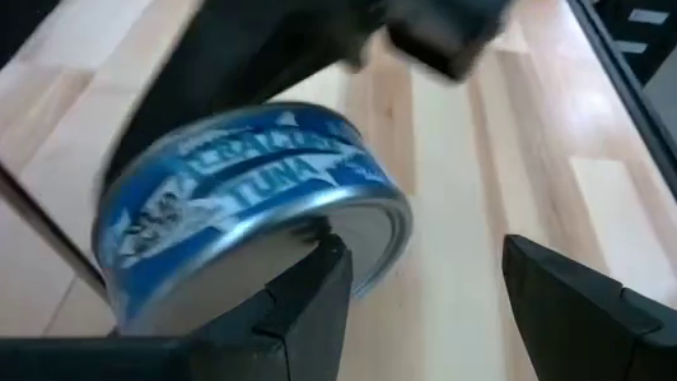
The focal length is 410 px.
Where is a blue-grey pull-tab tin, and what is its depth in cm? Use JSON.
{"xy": [265, 176], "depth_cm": 8.7}
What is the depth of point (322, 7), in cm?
8.3
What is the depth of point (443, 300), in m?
0.166
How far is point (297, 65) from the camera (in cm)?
11.9
